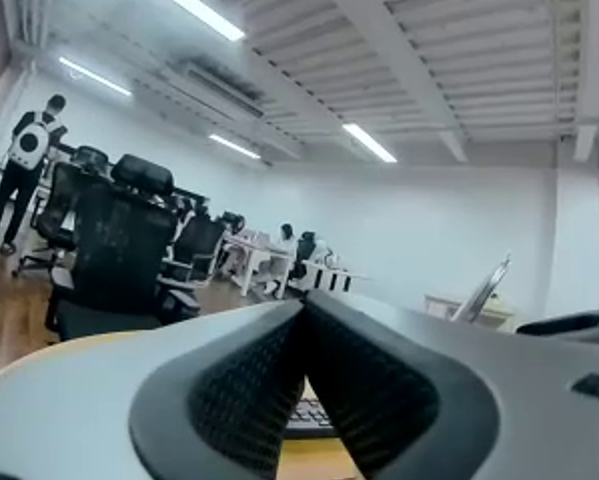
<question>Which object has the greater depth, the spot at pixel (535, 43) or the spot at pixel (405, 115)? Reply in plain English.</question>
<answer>Between the spot at pixel (535, 43) and the spot at pixel (405, 115), the greater distance from the camera belongs to the spot at pixel (405, 115).</answer>
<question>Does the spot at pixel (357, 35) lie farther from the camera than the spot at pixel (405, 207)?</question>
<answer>No.</answer>
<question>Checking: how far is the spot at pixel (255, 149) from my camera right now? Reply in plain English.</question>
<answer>The picture puts the spot at pixel (255, 149) at a depth of 15.5 ft.</answer>
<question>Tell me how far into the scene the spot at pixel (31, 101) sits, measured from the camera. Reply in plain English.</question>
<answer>The estimated depth of the spot at pixel (31, 101) from the camera is 10.5 ft.</answer>
